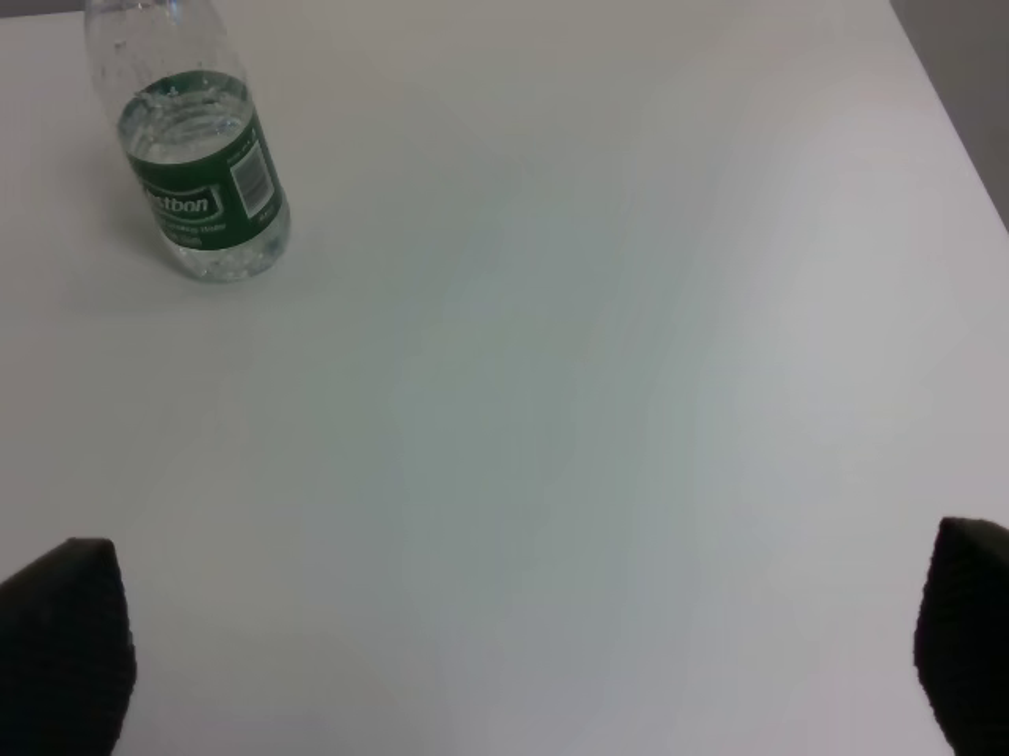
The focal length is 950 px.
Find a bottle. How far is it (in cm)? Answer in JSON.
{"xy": [194, 158], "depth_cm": 39.8}
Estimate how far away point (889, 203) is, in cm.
46.1
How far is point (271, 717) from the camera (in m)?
0.32
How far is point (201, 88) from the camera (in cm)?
39.1
